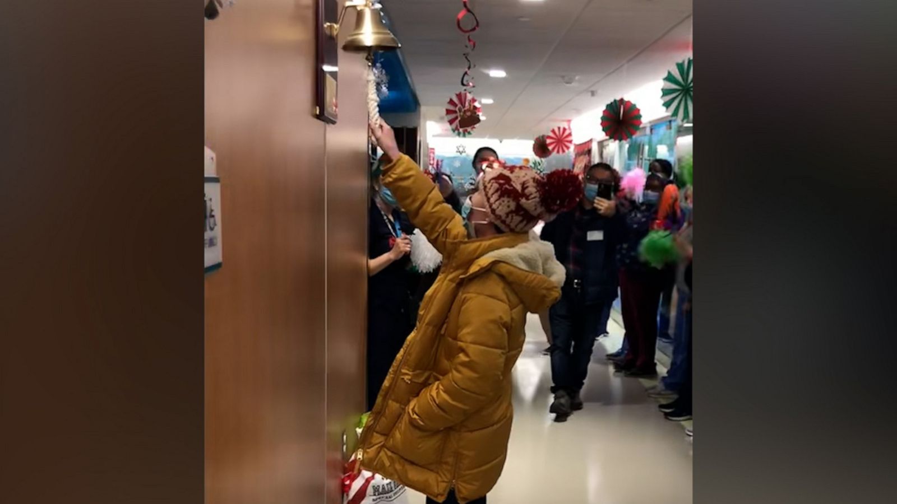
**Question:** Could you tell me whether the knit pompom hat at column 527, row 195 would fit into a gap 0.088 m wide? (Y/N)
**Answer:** N.

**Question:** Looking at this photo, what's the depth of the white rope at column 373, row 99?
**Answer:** 3.90 m.

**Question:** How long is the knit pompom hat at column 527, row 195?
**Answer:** 0.32 m.

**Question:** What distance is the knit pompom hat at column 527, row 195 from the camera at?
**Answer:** 3.65 m.

